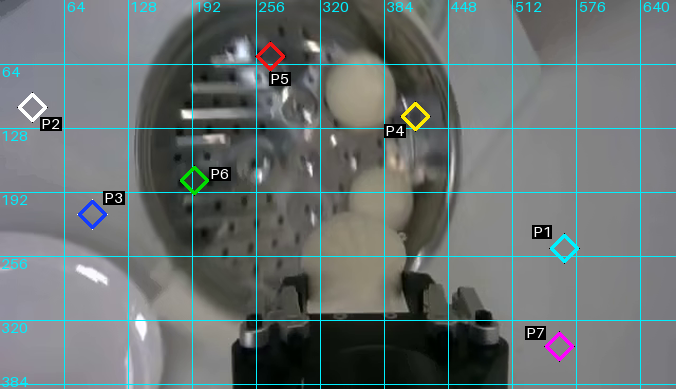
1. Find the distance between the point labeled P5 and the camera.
~33.5 cm
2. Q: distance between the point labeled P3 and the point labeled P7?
~58.9 cm
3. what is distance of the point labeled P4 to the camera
~40.3 cm
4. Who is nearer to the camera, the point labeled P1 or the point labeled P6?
the point labeled P6
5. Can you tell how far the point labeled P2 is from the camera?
~37.1 cm
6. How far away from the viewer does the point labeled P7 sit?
~43.3 cm
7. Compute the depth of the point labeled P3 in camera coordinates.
~40.2 cm
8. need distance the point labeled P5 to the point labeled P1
~43.5 cm
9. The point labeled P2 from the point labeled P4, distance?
~42.0 cm
